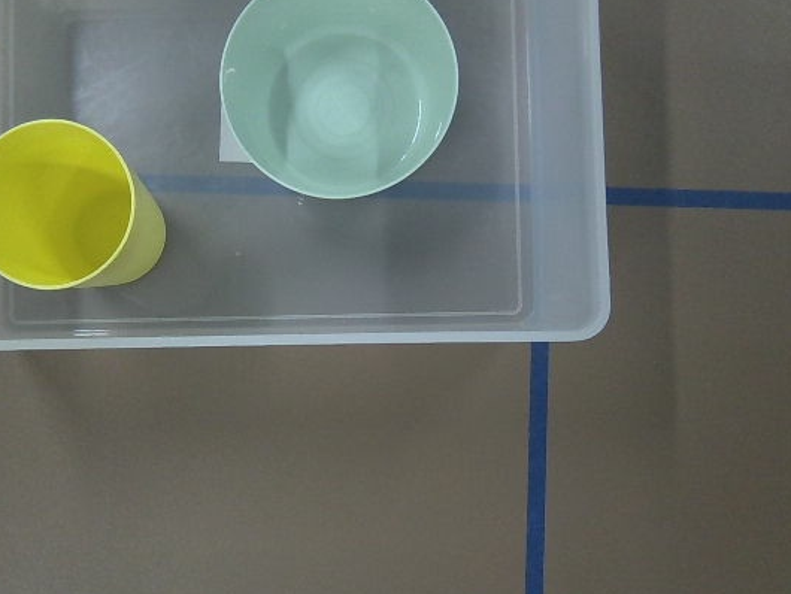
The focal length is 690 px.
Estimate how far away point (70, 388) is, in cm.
38.7
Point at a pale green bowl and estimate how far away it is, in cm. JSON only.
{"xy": [339, 63], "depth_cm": 39.1}
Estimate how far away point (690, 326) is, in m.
0.383
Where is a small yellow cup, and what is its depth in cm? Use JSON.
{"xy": [60, 214], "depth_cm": 36.8}
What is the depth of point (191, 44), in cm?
39.3
